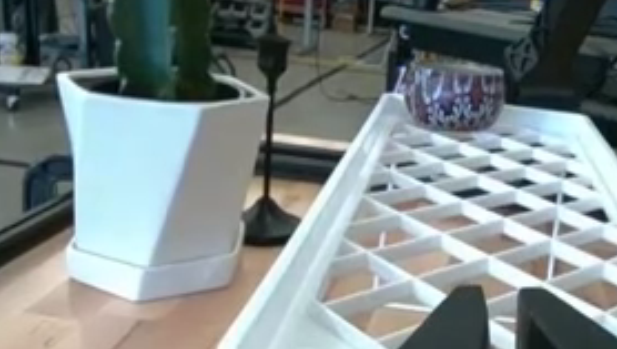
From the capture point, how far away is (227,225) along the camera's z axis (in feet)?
1.777

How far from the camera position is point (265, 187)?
0.687 m

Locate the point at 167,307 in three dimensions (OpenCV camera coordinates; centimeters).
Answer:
(-9.1, 8.9, 50.1)

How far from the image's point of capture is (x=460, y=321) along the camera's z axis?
0.089 meters

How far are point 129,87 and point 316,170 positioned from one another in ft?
1.040

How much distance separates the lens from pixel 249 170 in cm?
54.6

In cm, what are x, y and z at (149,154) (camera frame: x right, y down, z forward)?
(-9.9, -1.2, 48.8)

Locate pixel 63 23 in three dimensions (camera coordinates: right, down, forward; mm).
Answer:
(-1238, -778, 4013)

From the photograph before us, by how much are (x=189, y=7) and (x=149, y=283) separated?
7.34 inches

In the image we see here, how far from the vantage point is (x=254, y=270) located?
0.571 meters

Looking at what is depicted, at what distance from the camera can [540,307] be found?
0.093m

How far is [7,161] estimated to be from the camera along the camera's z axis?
3.038 meters

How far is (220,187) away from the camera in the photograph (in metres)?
0.528

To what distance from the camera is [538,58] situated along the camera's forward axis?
651 mm
